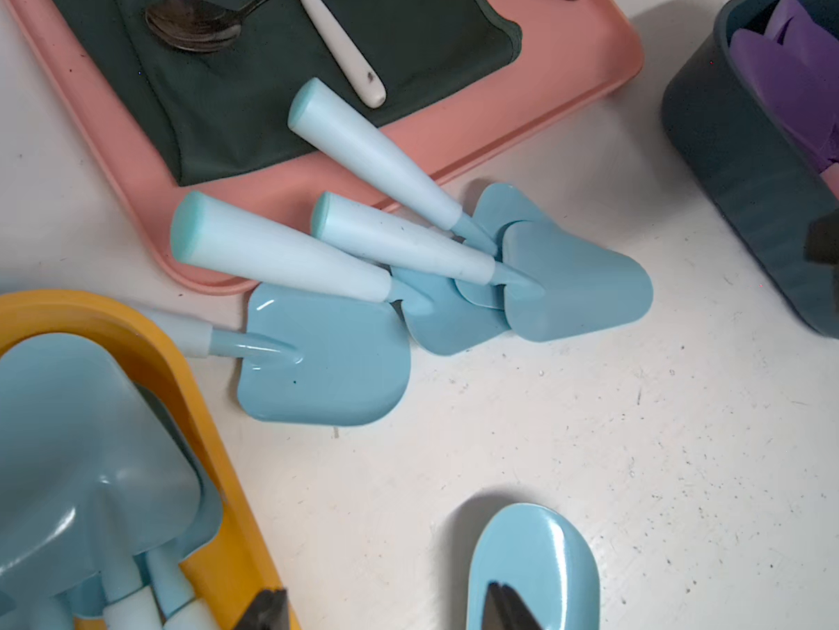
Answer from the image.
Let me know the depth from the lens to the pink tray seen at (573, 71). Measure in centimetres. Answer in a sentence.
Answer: That's 34.9 centimetres.
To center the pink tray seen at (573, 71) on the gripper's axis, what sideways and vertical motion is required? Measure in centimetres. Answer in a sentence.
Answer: I'd say 13.9 centimetres to the right and 9.8 centimetres up.
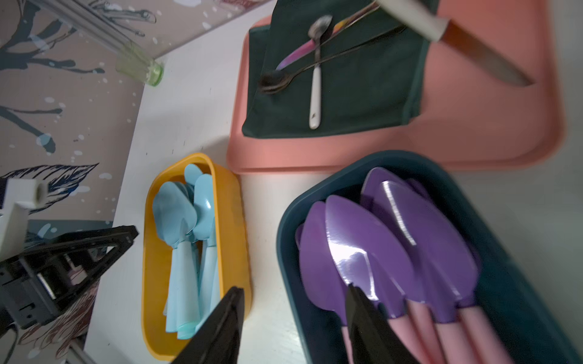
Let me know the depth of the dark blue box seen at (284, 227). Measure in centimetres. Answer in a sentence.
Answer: That's 21.5 centimetres.
